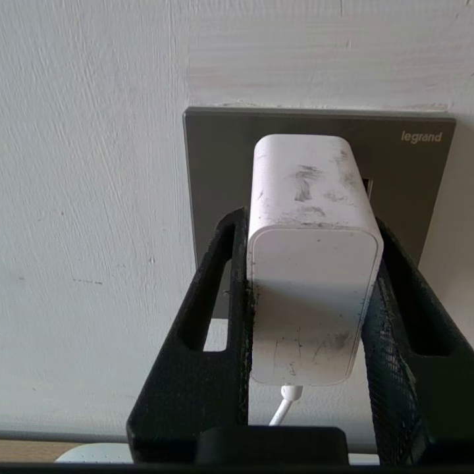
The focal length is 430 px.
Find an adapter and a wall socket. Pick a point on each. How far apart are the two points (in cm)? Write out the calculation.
Adapter: pixel (311, 257), depth ≈ 9.6 cm
Wall socket: pixel (416, 171), depth ≈ 15.1 cm
Difference in the image plane ≈ 5.2 cm
Depth difference = 15.1 - 9.6 = 5.5 cm
Total distance = √(difference in the image plane² + depth difference²) = √(5.2² + 5.5²) = 7.6 cm
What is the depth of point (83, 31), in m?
0.139
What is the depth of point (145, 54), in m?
0.142
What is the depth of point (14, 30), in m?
0.139
